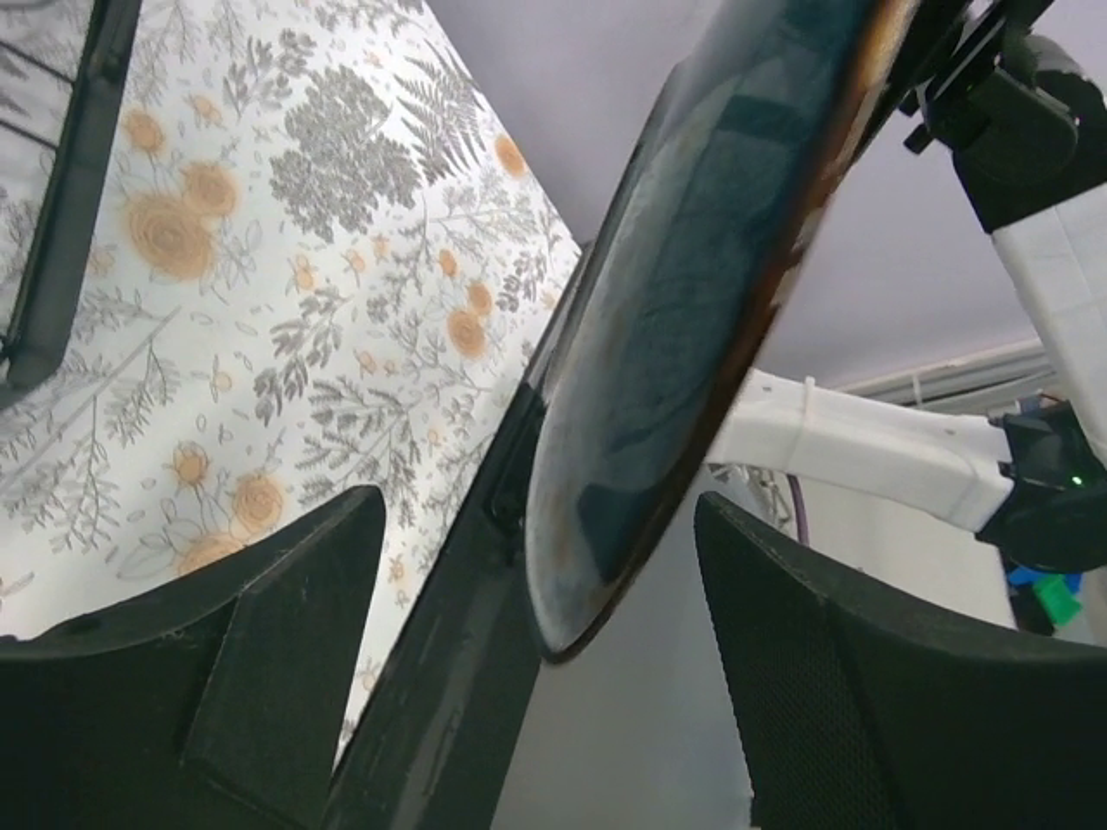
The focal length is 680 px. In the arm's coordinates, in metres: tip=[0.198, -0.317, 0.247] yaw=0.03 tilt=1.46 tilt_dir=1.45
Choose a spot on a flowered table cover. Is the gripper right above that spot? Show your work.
Flowered table cover: at (332, 258)
Where the gripper would land: (533, 503)
Offset right in the image ~ 0.068 m (as if seen from straight overhead; perspective puts the point's pixel left of the landing spot)
Offset up in the image ~ 0.236 m
Image right, in the arm's axes = (cos(yaw), sin(yaw)) = (cos(0.03), sin(0.03)) = (1.000, 0.030)
Image up, in the arm's axes = (-sin(yaw), cos(yaw)) = (-0.030, 1.000)
Move = offset right * image right + offset up * image up = 0.068 * (1.000, 0.030) + 0.236 * (-0.030, 1.000) = (0.061, 0.238) m
New position = tip + move = (0.198, -0.317) + (0.061, 0.238) = (0.259, -0.079) m
Distance to move = sqrt(0.061**2 + 0.238**2) = 0.246 m
Lined up (within 0.02 m)? 0.246 >= 0.02, so no
